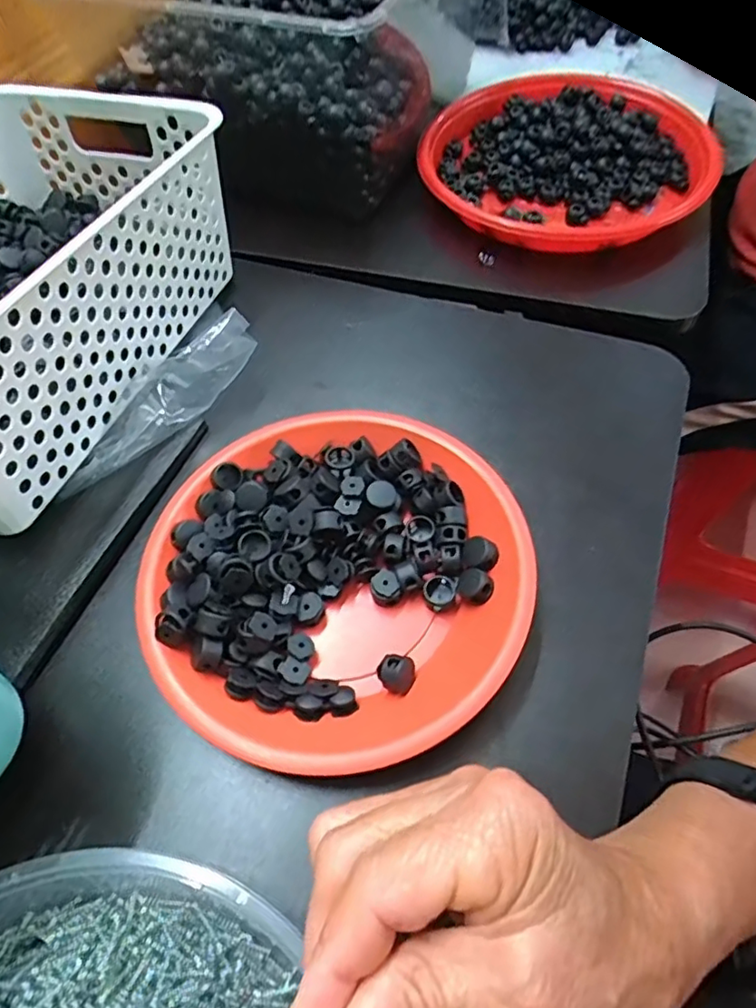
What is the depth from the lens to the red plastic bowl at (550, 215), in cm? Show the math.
Edge pixels: (417, 162), (723, 162)
Real span across the line of sight: about 26.1 cm
Apparent span = 723 - 417 = 306 px
Focal length: about 580 px
Distance = focal length * real span / apparent span = 580 * 26.1 / 306 = 49.5 cm
